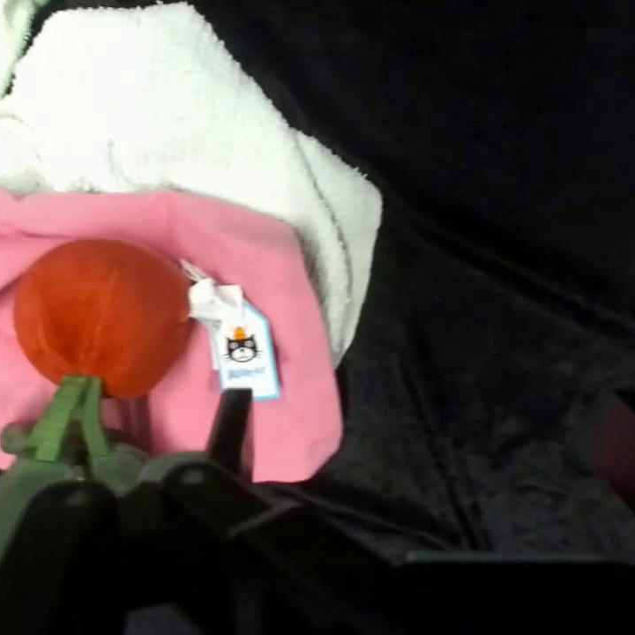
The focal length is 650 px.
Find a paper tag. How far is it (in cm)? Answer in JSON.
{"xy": [243, 354], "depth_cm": 32.9}
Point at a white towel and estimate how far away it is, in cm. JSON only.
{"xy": [133, 111], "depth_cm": 32.0}
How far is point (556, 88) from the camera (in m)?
0.331
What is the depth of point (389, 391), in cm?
37.7
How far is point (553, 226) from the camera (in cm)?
34.7
